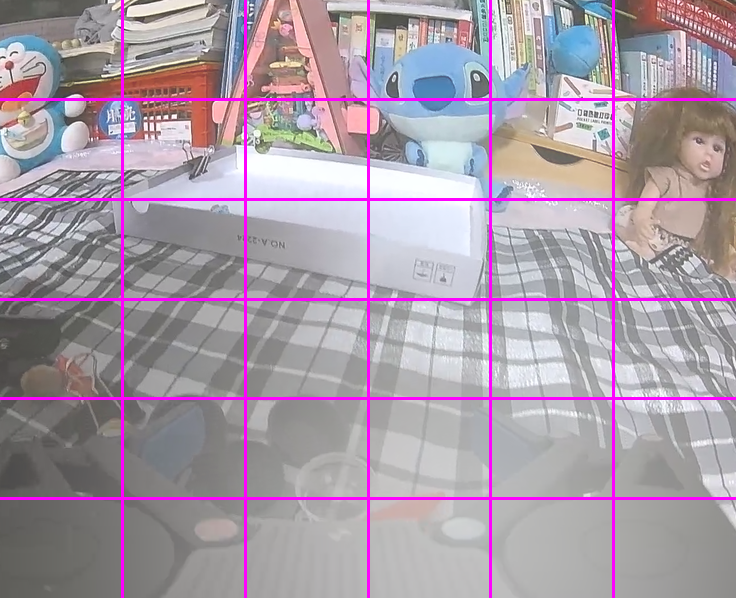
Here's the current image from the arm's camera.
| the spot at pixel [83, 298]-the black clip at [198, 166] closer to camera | the spot at pixel [83, 298] |
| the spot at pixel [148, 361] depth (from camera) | 7.9 inches |
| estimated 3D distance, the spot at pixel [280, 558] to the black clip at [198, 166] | 17.5 inches |
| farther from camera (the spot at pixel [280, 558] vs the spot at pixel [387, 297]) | the spot at pixel [387, 297] |
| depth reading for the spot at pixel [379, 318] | 10.0 inches |
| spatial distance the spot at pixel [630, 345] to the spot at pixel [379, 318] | 7.3 inches |
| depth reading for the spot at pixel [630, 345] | 10.4 inches |
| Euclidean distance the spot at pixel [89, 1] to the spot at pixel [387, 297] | 36.6 inches |
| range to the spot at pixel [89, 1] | 23.1 inches |
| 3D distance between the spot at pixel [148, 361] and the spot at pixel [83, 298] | 3.5 inches |
